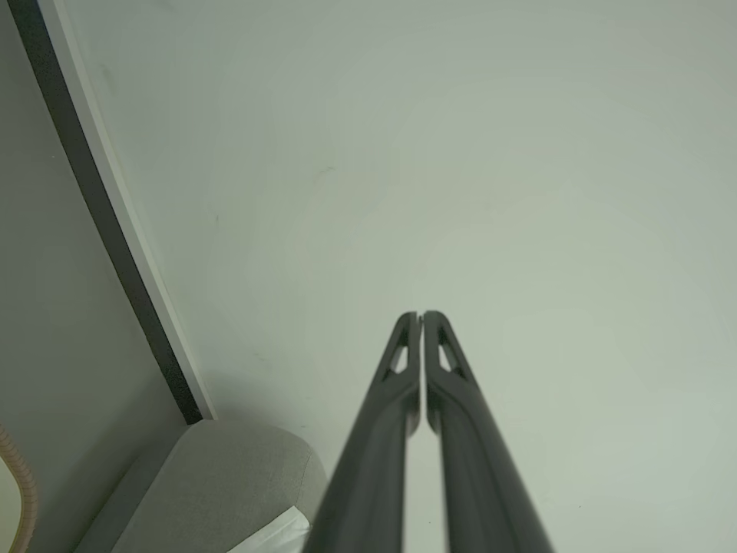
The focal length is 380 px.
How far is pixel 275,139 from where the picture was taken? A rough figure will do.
0.55 metres.
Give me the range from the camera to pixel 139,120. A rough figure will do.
0.56 metres.
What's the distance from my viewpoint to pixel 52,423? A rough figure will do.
0.55 metres.
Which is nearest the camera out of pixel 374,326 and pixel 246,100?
Pixel 246,100.
